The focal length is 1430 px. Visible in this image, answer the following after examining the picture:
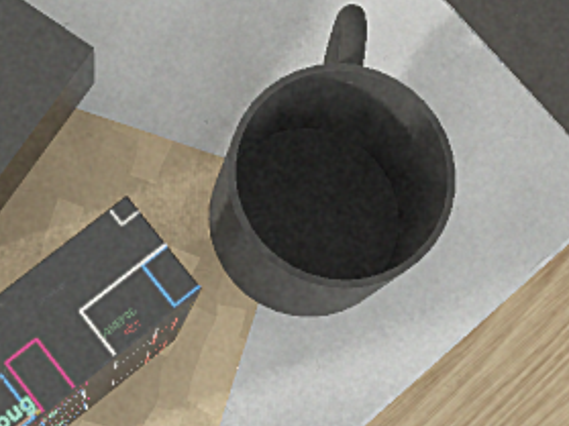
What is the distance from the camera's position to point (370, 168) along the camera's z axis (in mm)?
624

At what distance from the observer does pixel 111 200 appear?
2.006 feet

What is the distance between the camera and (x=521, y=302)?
137.2cm

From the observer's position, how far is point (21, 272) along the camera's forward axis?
23.66 inches

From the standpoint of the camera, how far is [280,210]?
61.6cm

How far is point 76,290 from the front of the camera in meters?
0.435

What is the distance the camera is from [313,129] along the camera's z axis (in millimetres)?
624

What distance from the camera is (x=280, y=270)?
0.523 m
